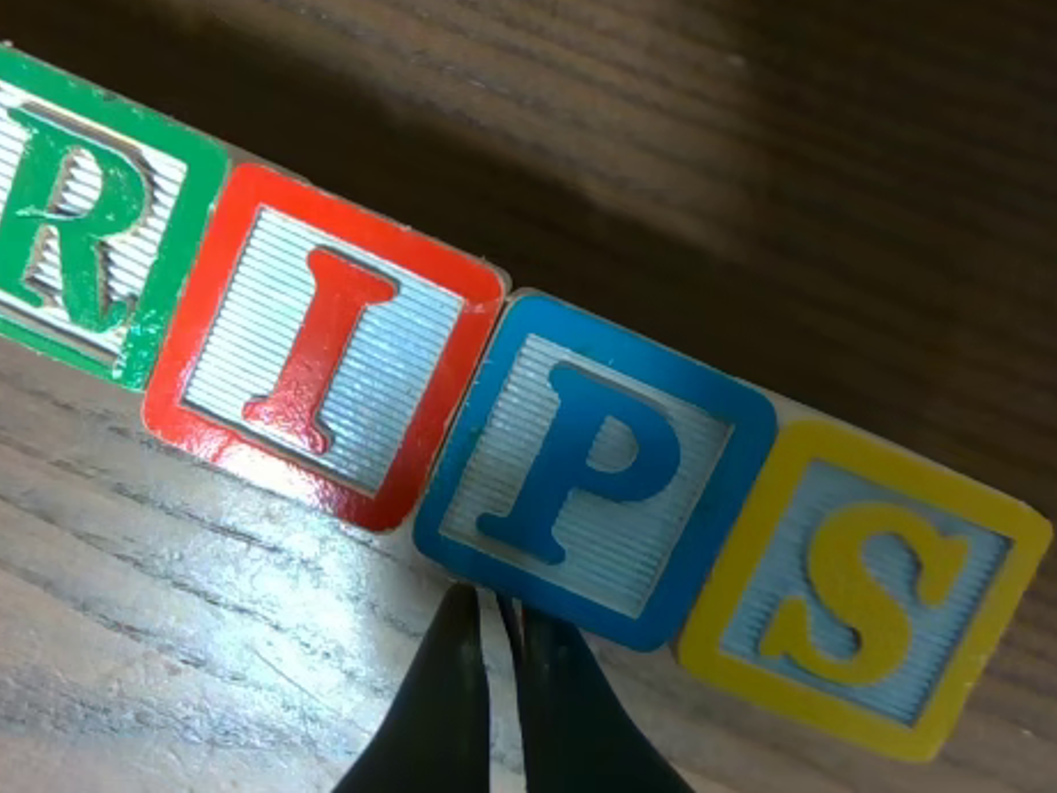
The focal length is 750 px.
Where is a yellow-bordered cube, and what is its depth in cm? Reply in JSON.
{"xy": [876, 571], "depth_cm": 7.6}
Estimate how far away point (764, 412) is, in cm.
7.4
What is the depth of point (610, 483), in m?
0.075
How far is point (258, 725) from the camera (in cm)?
11.5
